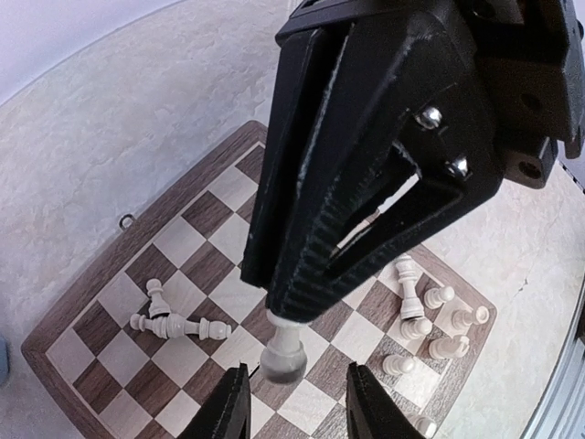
### How far away does point x=263, y=14 sit from the point where this was shot? Reply in plain English.
It's roughly 411 millimetres from the lens.

### Point x=103, y=151 closer than point x=414, y=47? (Y/N)
N

### point x=451, y=355 vs point x=444, y=113, which is further away
Reply in plain English.
Point x=451, y=355 is the farther one.

### Guess how far point x=236, y=271 is from the lens. Reply in plain English.
About 228 millimetres.

### How far are point x=263, y=14 and point x=444, y=113 from each other? Reply in plain English.
approx 450 millimetres

